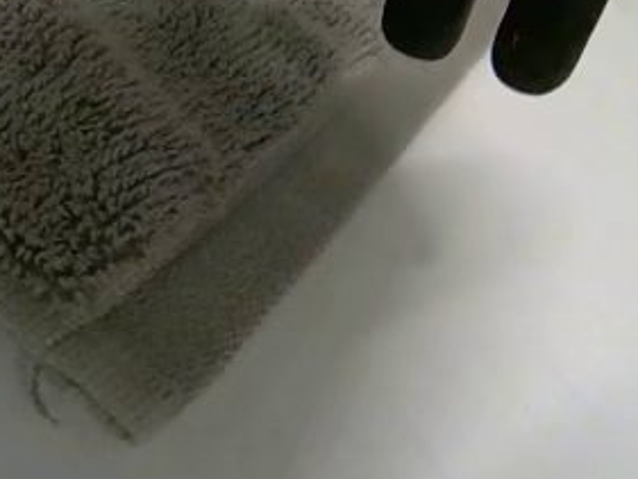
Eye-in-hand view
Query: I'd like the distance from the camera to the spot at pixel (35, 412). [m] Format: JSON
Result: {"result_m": 0.109}
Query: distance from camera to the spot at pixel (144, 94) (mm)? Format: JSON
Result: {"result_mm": 150}
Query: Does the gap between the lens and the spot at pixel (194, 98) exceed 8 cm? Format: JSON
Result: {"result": true}
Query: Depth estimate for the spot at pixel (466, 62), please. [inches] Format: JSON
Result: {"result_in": 9.1}
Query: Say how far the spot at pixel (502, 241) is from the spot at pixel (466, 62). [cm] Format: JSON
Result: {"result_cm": 6.0}
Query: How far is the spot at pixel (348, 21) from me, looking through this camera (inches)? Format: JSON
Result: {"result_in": 8.3}
